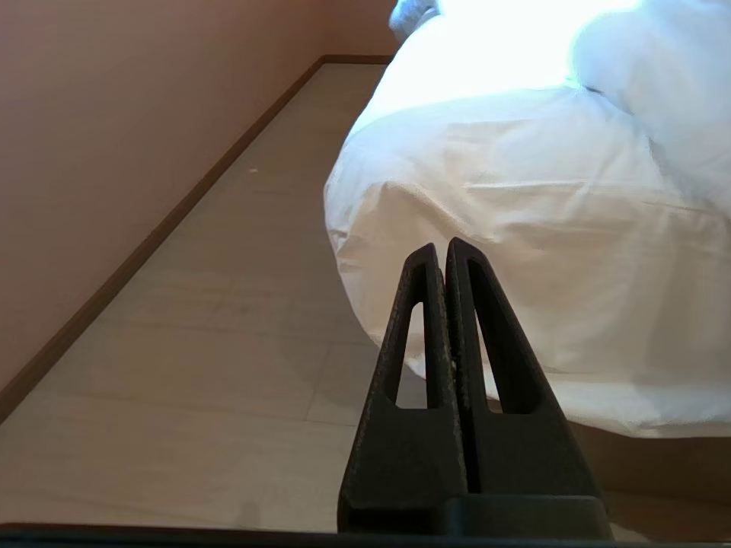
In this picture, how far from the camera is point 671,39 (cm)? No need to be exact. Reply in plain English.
It's 45 cm away.
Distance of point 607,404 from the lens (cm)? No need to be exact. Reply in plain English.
About 51 cm.
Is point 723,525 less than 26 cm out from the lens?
no
